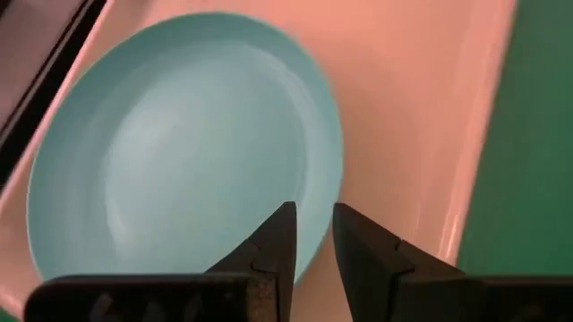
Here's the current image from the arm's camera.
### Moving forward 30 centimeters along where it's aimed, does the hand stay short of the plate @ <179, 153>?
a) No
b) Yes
a)

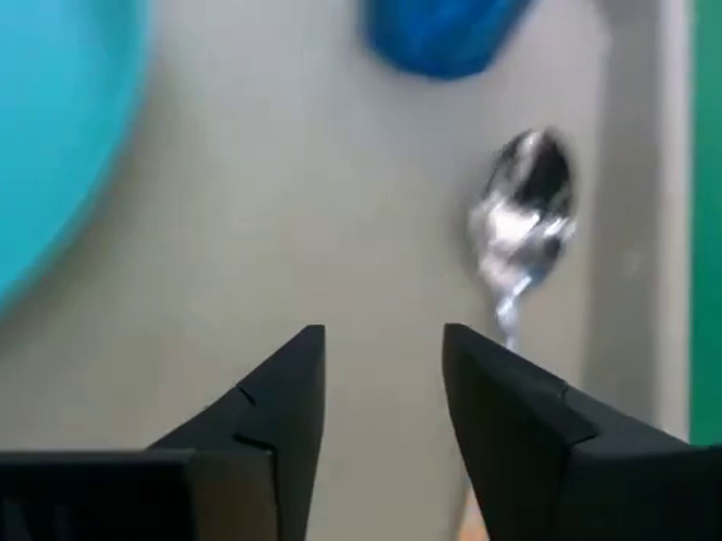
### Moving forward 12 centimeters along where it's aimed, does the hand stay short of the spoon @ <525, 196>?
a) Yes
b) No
b)

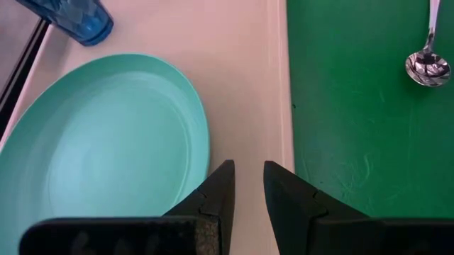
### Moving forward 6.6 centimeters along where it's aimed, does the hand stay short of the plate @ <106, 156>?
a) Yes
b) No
a)

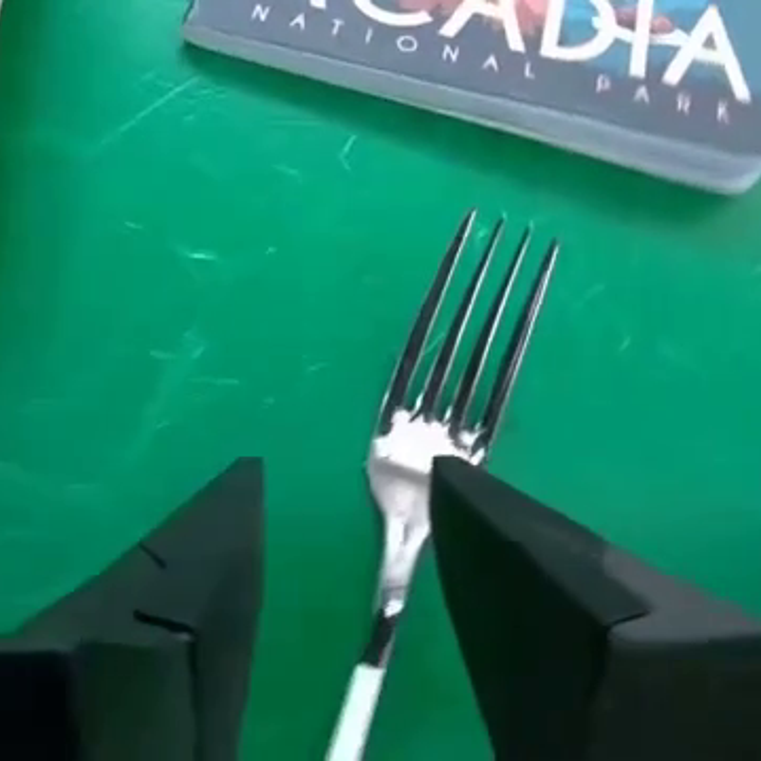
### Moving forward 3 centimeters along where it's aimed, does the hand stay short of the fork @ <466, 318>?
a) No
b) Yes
b)

